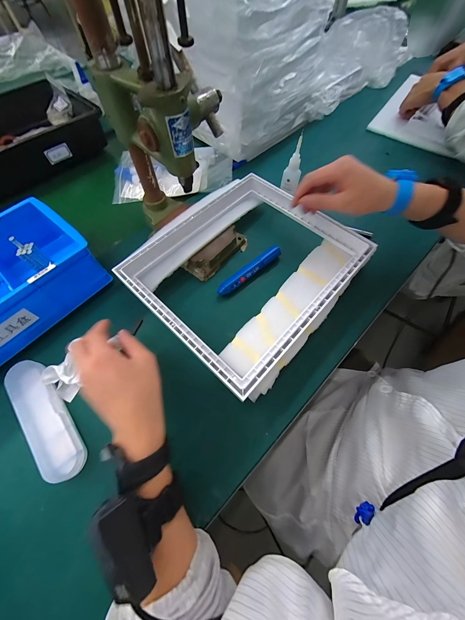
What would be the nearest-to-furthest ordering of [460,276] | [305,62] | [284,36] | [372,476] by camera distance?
[372,476] → [284,36] → [305,62] → [460,276]

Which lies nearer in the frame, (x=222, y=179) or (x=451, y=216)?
(x=451, y=216)

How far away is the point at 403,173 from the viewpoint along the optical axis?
1.042 feet

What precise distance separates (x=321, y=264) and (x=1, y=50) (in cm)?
139.0

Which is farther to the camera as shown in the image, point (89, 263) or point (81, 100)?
point (81, 100)

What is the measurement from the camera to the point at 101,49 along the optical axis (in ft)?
0.86

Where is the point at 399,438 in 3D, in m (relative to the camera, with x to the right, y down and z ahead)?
(0.217, 0.166, 0.300)

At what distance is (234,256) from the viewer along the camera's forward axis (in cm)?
44.8

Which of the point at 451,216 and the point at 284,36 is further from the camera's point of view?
the point at 284,36

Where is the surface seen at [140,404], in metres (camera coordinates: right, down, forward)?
(-0.096, 0.098, 0.240)

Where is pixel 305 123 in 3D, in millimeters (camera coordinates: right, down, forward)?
(197, -501, 622)

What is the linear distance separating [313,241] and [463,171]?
377mm

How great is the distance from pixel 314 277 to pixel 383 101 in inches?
30.79

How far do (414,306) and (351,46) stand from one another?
914 millimetres

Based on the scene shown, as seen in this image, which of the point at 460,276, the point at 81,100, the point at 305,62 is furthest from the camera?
the point at 460,276

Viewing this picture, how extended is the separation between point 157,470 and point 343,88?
100.1 centimetres

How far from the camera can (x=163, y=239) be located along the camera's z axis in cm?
38.3

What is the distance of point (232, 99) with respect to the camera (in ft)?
1.43

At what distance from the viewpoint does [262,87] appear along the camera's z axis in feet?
1.39

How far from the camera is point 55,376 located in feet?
1.08

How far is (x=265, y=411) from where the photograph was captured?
32.6cm

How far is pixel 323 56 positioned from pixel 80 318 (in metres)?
0.76

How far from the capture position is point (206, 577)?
0.22 meters
